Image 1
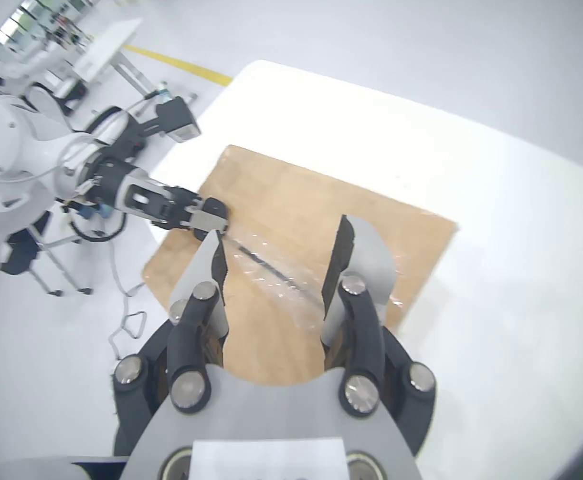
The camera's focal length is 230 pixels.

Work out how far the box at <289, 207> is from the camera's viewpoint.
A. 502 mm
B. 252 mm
B
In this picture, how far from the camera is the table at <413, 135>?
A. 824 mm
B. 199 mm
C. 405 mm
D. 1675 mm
C
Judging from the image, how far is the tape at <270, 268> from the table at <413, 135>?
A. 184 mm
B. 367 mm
B
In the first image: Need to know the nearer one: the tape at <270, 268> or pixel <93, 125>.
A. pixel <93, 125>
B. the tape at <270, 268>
B
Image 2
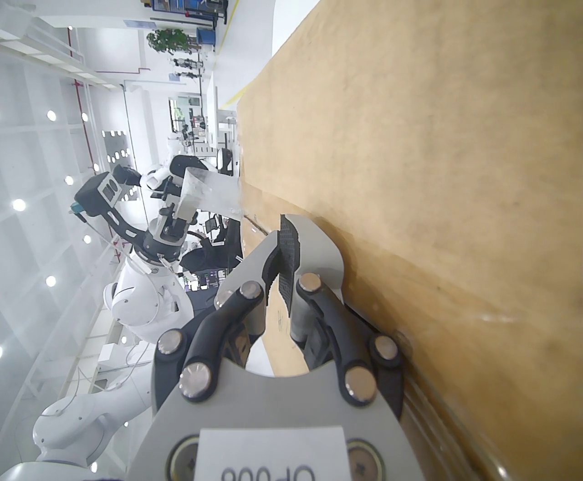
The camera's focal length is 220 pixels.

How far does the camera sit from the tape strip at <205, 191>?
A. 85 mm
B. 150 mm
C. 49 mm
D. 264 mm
D
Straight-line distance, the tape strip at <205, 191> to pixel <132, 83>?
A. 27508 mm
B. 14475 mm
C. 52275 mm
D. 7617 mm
D
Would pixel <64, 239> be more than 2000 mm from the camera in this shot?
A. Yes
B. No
A
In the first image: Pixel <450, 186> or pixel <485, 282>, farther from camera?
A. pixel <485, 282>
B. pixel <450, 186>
B
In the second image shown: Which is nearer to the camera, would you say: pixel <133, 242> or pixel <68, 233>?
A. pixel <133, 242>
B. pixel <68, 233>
A
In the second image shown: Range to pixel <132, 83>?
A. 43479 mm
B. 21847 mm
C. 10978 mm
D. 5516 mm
D
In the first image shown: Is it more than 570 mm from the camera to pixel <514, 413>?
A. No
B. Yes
A
